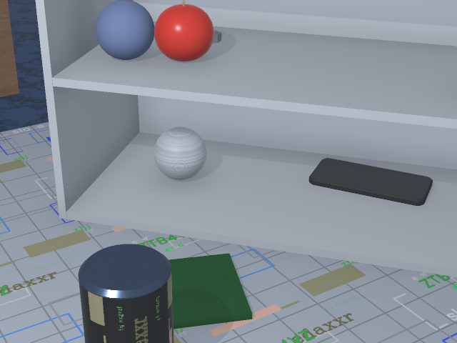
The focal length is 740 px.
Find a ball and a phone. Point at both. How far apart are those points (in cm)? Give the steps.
Ball: pixel (124, 29), depth ≈ 80.7 cm
Phone: pixel (372, 181), depth ≈ 92.6 cm
Gap in the image plane ≈ 33.7 cm
Depth gap = 92.6 − 80.7 = 11.9 cm
Straight-line distance = √(gap in the image plane² + depth gap²) = √(33.7² + 11.9²) = 35.7 cm
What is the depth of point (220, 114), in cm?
103.1
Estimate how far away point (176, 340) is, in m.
0.681
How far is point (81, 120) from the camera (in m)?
0.879
